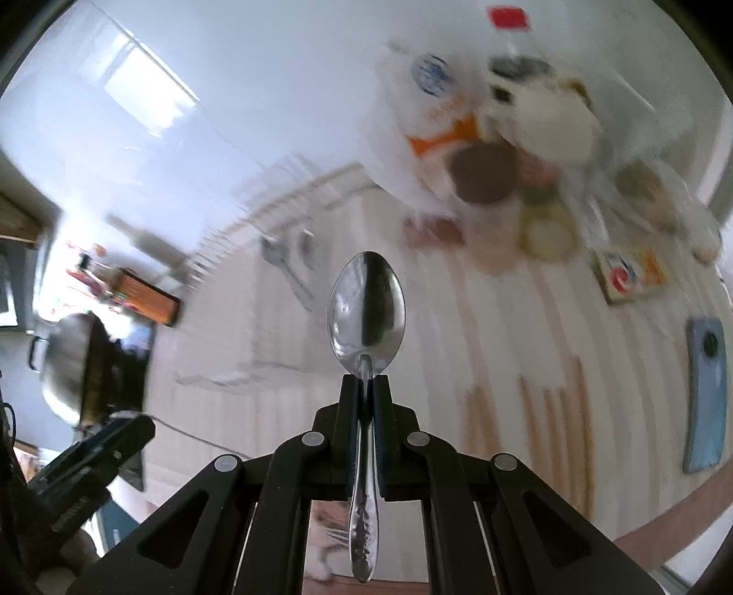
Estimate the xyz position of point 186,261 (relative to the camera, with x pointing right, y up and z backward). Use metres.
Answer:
(-0.341, 0.088, -0.449)

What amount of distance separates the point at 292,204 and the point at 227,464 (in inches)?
14.46

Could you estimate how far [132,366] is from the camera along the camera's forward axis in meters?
0.462

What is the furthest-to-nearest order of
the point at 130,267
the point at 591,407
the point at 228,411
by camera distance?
1. the point at 130,267
2. the point at 228,411
3. the point at 591,407

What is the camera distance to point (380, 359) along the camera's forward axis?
0.123m

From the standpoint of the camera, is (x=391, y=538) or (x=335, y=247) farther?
(x=335, y=247)

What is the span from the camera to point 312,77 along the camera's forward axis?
20.9 centimetres

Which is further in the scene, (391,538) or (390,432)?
(391,538)

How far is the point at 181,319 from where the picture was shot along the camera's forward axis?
434 millimetres

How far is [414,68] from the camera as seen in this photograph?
0.168 metres

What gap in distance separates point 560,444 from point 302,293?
12.69 inches

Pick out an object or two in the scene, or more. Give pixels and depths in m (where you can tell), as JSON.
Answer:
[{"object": "blue phone", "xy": [705, 398]}, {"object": "oval steel spoon", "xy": [367, 311], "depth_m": 0.124}]

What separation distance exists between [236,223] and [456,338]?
1.165ft

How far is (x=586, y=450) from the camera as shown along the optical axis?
164 mm

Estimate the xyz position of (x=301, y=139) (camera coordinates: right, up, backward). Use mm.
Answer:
(-77, 197, -282)

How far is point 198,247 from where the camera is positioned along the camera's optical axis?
1.398ft

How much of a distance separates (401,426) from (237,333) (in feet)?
1.096

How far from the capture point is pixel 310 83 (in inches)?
8.52
